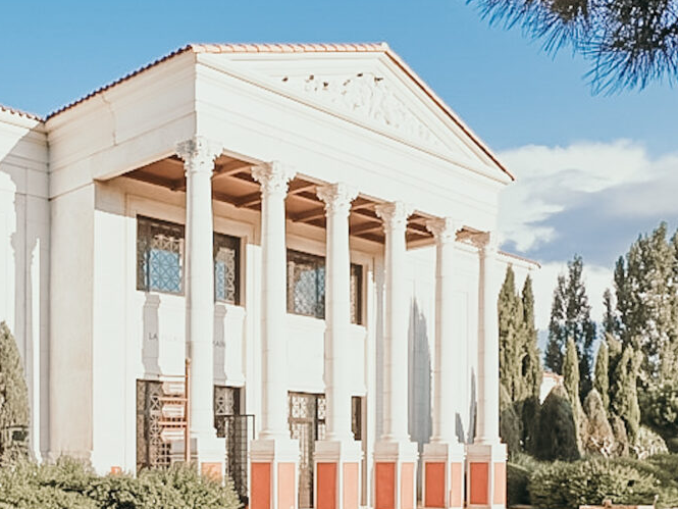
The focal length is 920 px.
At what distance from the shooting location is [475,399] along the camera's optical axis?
28020mm

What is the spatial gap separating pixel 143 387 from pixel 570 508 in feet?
35.2

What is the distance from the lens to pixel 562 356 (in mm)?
37972

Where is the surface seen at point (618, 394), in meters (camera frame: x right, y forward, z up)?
(8.63, 31.53, -4.57)

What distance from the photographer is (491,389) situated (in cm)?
2318

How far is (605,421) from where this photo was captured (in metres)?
29.9

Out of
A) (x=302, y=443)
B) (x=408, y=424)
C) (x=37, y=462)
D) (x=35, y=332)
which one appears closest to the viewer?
(x=37, y=462)

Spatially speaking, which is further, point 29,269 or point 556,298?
point 556,298

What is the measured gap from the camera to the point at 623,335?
39769 mm

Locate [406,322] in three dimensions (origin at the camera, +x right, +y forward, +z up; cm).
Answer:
(150, 2264, -167)

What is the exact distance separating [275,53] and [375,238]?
813 cm

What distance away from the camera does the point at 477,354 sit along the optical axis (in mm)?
25916

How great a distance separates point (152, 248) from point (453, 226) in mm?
7733

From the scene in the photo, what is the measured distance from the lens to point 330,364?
19.2m

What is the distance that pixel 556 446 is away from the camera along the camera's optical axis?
2803cm

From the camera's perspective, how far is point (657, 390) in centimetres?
3500

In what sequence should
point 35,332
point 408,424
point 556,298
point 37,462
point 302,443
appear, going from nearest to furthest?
point 37,462, point 35,332, point 302,443, point 408,424, point 556,298

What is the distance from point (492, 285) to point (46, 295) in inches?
447

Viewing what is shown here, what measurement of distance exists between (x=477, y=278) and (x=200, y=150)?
42.4 ft

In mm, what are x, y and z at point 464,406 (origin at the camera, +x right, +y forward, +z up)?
(3507, 27768, -4468)

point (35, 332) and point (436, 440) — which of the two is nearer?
point (35, 332)

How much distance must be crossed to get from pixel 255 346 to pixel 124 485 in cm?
919

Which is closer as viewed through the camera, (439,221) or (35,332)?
(35,332)
